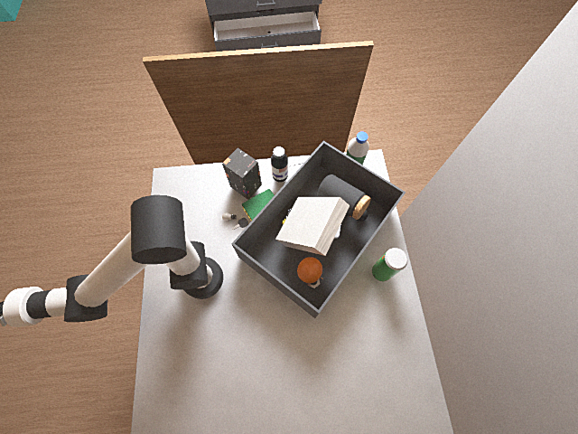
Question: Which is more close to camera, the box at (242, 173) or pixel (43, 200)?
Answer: the box at (242, 173)

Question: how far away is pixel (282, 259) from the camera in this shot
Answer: ~33.8 in

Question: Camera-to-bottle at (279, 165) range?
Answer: ~34.3 in

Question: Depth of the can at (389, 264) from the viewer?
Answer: ~28.3 in

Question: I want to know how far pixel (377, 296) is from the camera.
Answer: ~32.4 in

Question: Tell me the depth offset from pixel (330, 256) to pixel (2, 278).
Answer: ~30.2 in

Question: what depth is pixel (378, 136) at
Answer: ~77.7 in

